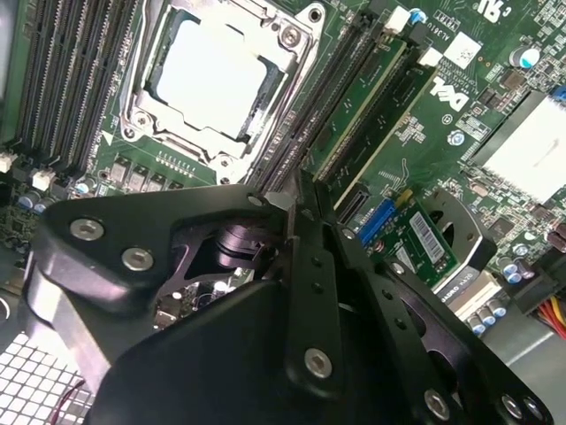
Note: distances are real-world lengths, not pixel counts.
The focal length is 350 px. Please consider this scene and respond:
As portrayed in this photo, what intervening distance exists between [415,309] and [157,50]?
152mm

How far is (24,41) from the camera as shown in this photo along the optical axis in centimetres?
16.3

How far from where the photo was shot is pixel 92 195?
0.203 meters

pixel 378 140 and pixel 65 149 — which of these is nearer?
pixel 378 140

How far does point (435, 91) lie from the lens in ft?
0.557

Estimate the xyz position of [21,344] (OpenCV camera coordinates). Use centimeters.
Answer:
(-14.2, 7.3, 18.9)

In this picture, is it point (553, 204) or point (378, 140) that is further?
point (553, 204)

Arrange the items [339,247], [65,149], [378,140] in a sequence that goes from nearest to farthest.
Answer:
[339,247], [378,140], [65,149]

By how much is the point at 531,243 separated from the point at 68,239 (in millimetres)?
241

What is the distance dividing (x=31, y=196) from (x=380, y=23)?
0.678ft

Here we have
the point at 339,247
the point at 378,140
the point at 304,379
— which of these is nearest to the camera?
the point at 304,379

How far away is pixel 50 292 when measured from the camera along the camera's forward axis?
7.0 cm

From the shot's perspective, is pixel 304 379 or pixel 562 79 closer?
pixel 304 379

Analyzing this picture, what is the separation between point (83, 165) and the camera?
19.2 centimetres

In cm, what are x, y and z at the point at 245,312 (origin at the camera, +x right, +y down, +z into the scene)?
(-0.8, 2.3, 7.8)

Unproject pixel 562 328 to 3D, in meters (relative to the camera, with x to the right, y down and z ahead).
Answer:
(0.156, 0.066, 0.193)

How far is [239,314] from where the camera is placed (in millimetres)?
77

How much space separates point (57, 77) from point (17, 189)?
8.0 cm

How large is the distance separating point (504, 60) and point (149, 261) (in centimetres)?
17.7

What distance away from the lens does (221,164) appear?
0.188 metres

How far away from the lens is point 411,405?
6.4 centimetres

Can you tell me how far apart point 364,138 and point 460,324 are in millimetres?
94

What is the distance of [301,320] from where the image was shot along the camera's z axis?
0.245 ft
